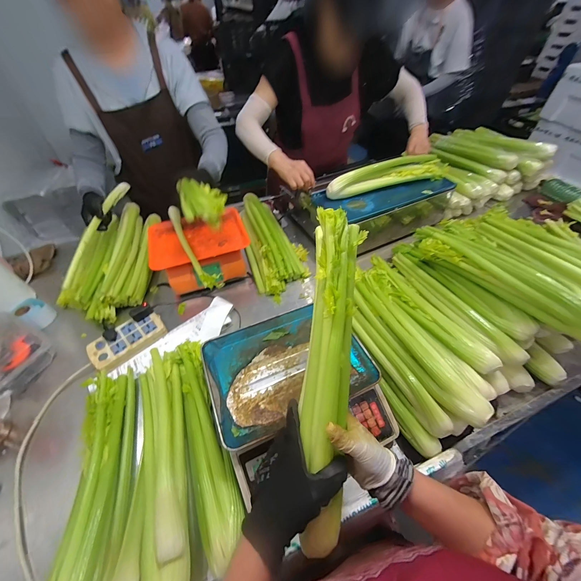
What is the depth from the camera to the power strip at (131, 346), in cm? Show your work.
Edges: (90, 363), (161, 319)
Actual size parallel to the image plane ≈ 22.4 cm
Size in pixels = sqrt((161 - 90)^2 + (363 - 319)^2) = 84 px
Focal length ≈ 260 px
Depth = focal length * actual size / size in pixels = 260 * 22.4 / 84 = 69.3 cm
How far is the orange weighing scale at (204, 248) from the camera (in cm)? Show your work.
Edges: (148, 262), (249, 239)
Actual size parallel to the image plane ≈ 34.6 cm
Size in pixels = sqrt((249 - 148)^2 + (262 - 239)^2) = 104 px
Depth = focal length * actual size / size in pixels = 260 * 34.6 / 104 = 86.5 cm
